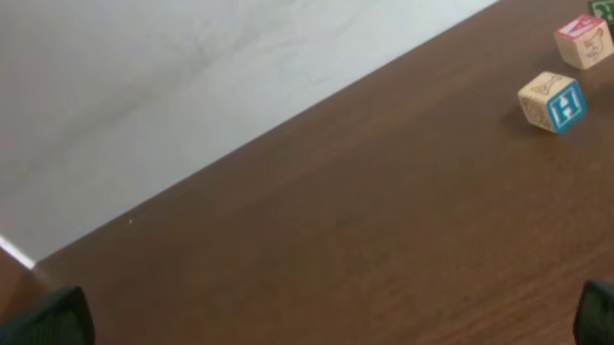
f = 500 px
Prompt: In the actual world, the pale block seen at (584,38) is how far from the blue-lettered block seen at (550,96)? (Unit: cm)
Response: 7.7

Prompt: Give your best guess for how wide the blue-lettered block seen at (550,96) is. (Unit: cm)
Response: 4.1

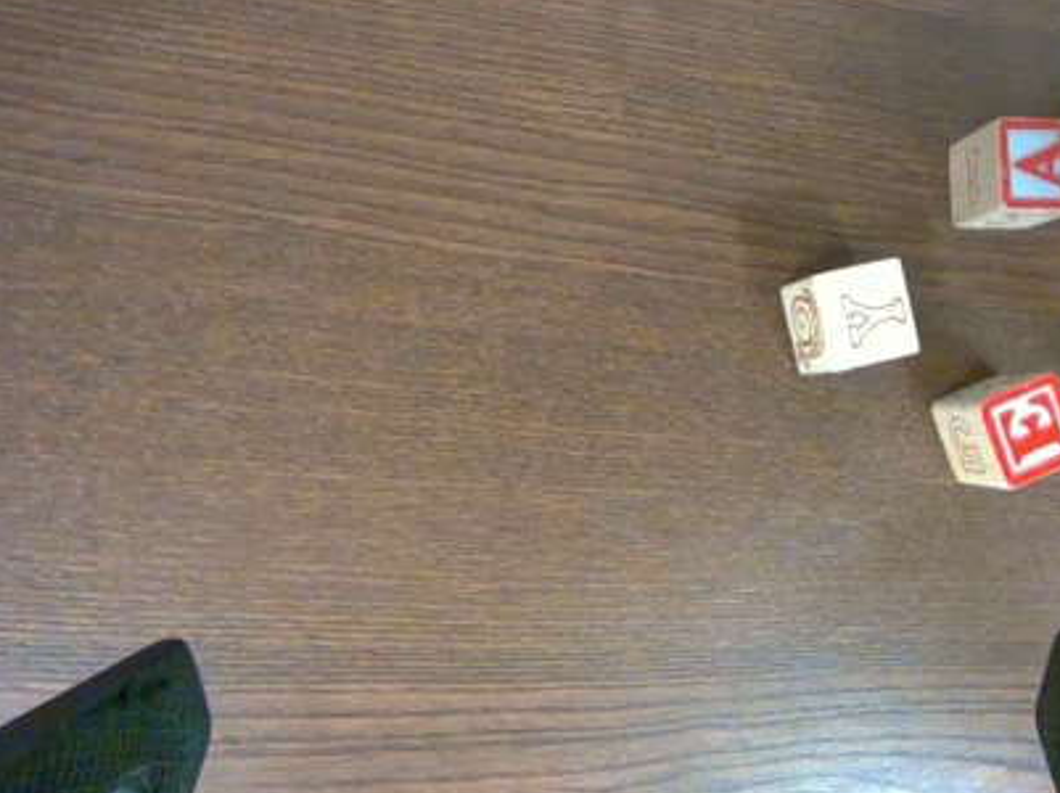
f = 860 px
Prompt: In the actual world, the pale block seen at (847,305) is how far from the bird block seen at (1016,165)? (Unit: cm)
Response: 7.4

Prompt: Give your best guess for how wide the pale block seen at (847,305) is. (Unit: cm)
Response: 3.7

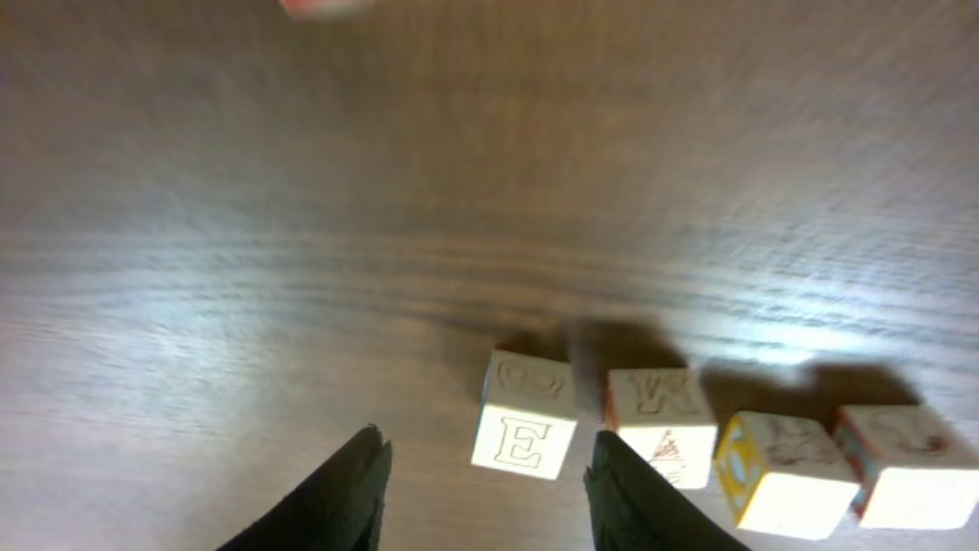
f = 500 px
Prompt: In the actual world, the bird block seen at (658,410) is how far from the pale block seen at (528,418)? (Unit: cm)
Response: 4.3

